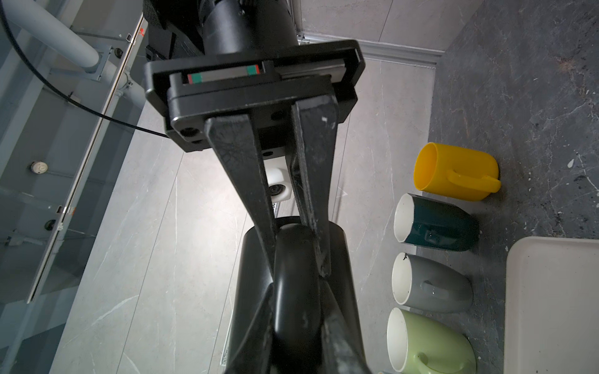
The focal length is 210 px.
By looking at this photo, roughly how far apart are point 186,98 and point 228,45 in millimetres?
39

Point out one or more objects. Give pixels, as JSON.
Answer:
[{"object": "handle", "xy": [292, 239]}]

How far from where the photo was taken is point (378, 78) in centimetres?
68.8

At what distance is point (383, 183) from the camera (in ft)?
2.043

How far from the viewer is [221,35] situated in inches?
4.15

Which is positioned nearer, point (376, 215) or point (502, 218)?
point (502, 218)

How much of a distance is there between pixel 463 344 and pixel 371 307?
26.9 cm

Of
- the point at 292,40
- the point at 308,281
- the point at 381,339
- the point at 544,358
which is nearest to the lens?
the point at 308,281

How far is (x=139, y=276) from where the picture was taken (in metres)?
0.621

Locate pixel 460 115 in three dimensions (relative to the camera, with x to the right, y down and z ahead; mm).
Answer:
(352, -126, 457)

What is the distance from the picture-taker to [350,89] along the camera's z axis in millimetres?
106

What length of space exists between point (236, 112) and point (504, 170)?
412mm

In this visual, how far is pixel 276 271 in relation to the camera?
0.077 metres

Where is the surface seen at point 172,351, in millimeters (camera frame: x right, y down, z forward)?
(-350, 450, 578)

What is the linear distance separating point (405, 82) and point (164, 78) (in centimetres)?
75.4

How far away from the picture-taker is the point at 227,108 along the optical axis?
3.31 inches

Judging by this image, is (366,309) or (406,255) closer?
(406,255)

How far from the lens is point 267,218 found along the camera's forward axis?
90 millimetres
